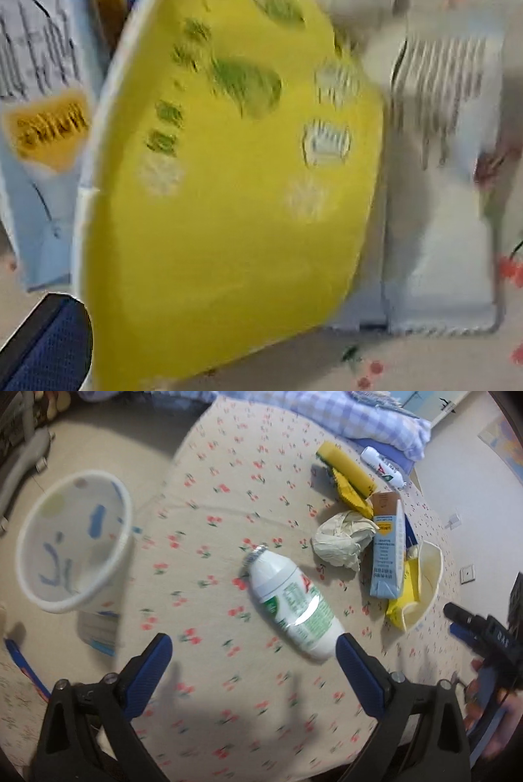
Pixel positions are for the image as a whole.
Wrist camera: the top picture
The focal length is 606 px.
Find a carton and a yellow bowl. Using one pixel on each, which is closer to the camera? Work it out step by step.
Carton: pixel (40, 73), depth ≈ 17.3 cm
Yellow bowl: pixel (236, 163), depth ≈ 14.2 cm
Compare the depths: 14.2 < 17.3
Answer: yellow bowl
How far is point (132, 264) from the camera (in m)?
0.134
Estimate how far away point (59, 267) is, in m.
0.167
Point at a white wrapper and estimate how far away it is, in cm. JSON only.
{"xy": [441, 183], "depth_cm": 17.9}
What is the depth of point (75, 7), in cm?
17.8
